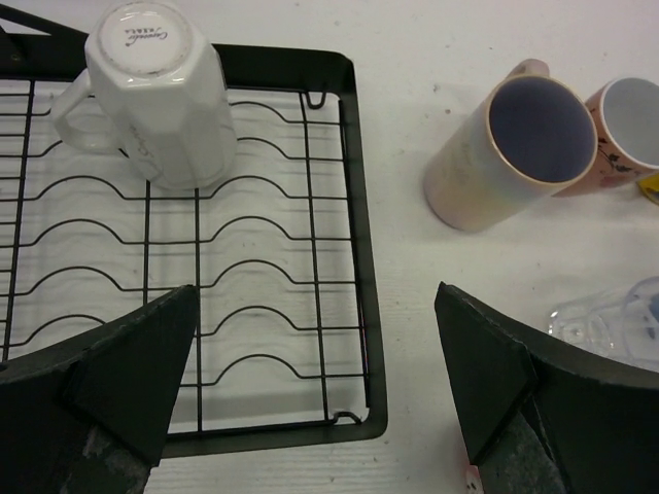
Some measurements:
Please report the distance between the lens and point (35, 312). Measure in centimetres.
roughly 29.7cm

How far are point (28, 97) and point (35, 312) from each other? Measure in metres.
roughly 0.172m

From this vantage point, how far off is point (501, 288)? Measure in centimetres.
roughly 36.4cm

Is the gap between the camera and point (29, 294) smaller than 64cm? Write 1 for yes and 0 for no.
1

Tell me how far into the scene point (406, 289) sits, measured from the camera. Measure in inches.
roughly 13.7in

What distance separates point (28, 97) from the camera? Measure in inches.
roughly 12.5in

